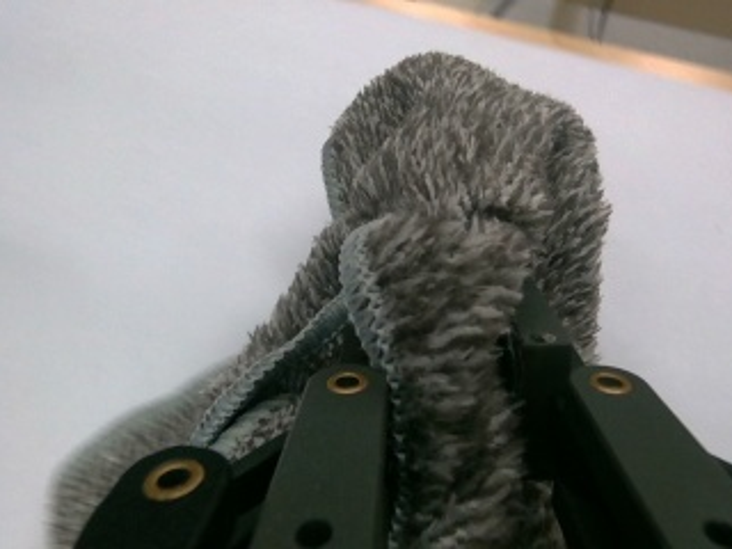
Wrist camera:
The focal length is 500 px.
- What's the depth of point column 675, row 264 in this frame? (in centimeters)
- 18.4 cm.
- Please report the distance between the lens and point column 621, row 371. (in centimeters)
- 7.0 cm.
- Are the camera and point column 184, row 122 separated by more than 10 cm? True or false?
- True.
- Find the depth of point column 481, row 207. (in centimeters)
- 8.7 cm.
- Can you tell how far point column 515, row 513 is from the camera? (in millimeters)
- 71 mm.
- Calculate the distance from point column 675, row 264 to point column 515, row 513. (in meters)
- 0.155 m.
